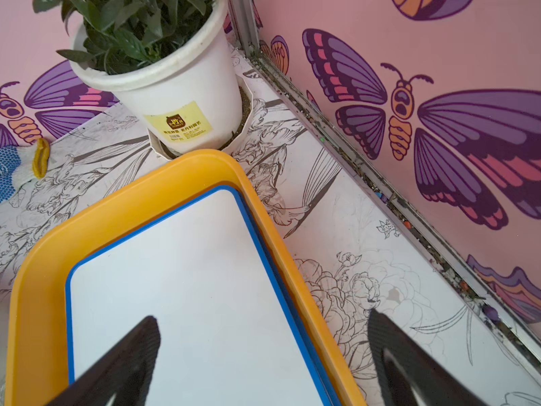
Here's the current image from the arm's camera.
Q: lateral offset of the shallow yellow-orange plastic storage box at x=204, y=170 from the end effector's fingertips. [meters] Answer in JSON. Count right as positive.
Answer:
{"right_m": -0.066}
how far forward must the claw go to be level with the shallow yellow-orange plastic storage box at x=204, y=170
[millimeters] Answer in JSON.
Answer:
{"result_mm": 176}
